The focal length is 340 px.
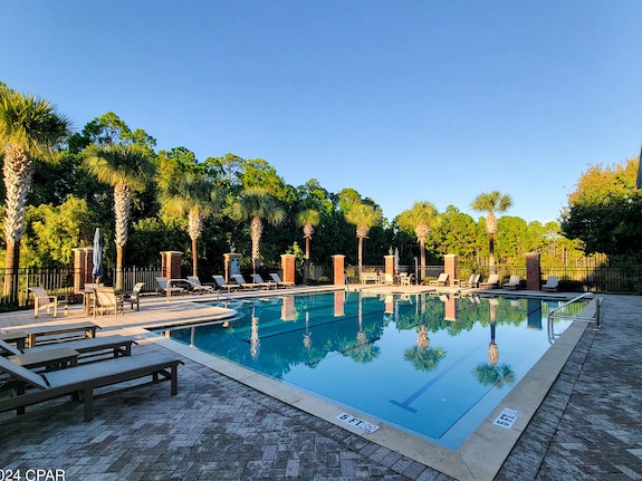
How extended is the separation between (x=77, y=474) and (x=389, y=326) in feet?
27.5

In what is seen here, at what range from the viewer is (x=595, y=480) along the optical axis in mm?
2460

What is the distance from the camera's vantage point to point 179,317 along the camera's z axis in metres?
9.88

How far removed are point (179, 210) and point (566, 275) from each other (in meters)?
21.2

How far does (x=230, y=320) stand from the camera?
34.6 feet

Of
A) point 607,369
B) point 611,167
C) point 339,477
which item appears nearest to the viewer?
point 339,477

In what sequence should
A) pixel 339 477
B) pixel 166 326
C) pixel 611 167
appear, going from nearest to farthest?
pixel 339 477 < pixel 166 326 < pixel 611 167

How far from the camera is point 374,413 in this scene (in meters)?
4.52

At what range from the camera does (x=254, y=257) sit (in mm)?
20875

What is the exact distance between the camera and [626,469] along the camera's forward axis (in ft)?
8.47

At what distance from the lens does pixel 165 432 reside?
3287 millimetres

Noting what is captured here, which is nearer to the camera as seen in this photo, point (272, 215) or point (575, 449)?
point (575, 449)

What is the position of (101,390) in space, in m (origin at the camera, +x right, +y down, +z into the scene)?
(-2.80, 1.91, 4.54)

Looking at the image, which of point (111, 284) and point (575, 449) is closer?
point (575, 449)

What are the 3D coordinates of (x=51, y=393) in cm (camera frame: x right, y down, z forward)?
(-243, 138, 323)

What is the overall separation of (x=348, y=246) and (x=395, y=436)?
26.7 meters

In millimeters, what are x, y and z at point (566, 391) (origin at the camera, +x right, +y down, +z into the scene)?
(3071, 1878, 4223)

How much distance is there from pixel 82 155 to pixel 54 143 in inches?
444

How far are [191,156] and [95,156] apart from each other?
1476 cm

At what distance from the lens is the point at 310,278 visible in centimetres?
2408

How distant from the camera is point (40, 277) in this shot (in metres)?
13.7

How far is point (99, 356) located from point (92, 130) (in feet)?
84.7

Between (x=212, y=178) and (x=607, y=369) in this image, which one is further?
(x=212, y=178)
